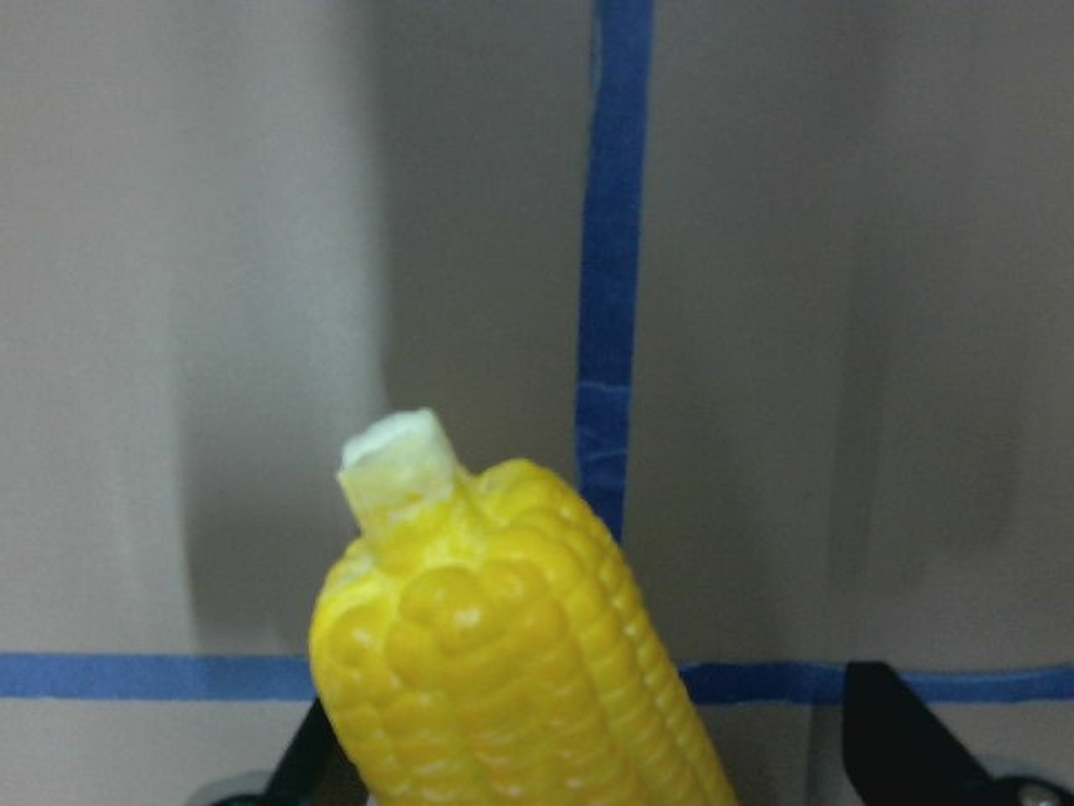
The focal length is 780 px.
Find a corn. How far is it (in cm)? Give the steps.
Location: (504, 672)
Edges: (330, 721), (633, 578)
Apparent span = √((633 - 330)² + (721 - 578)²) = 335 px
True span ≈ 4.7 cm
Depth = focal length · true span / apparent span = 780 · 4.7 / 335 = 10.9 cm
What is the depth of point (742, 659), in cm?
15.8
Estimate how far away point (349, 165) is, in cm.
13.3
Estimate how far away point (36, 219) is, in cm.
13.3
